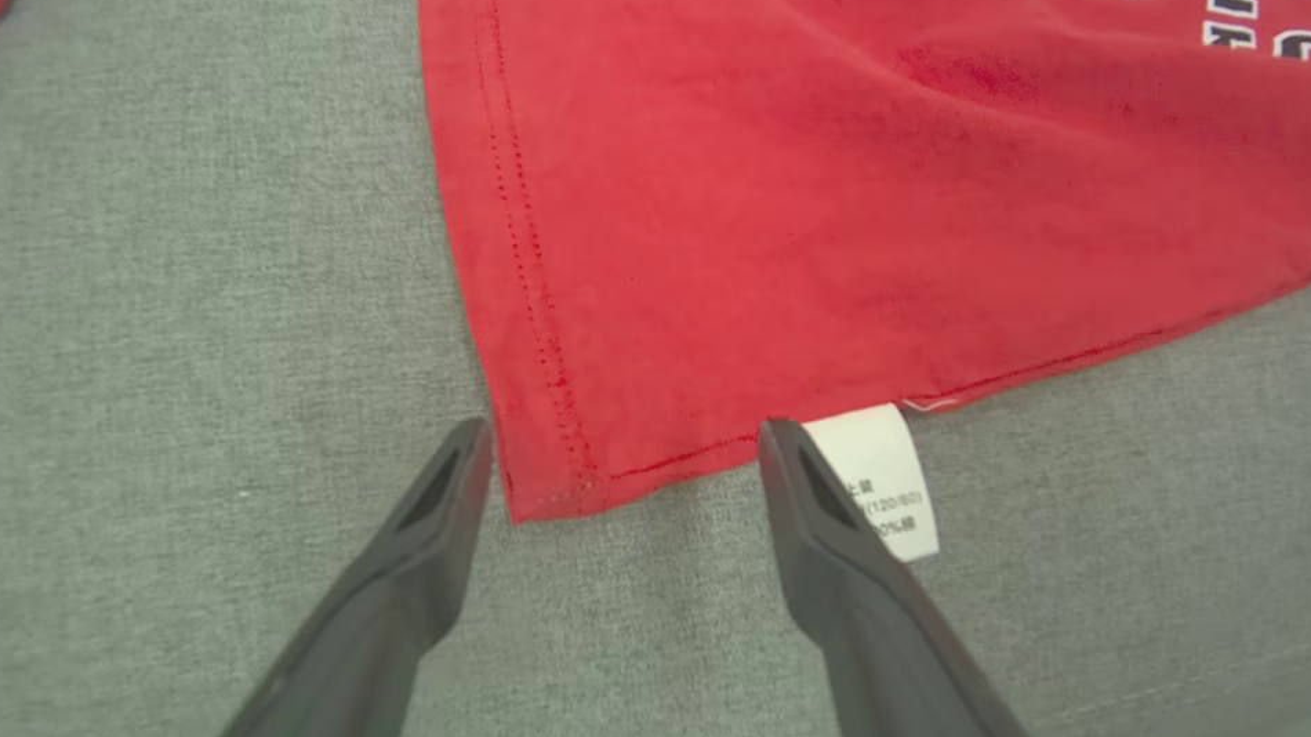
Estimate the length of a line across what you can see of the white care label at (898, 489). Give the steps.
Real size ~ 3.0 cm
Edges: (847, 412), (939, 550)
Apparent size = sqrt((939 - 847)**2 + (550 - 412)**2) = 166 px
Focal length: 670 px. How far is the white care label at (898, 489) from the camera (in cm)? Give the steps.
Distance from the camera = focal length * real size / apparent size = 670 * 3.0 / 166 = 12.1 cm
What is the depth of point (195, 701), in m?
0.117
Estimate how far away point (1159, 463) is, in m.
0.152
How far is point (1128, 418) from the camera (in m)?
0.152
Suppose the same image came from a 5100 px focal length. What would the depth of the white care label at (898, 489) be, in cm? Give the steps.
Distance from the camera = focal length * real size / apparent size = 5100 * 3.0 / 166 = 92.2 cm
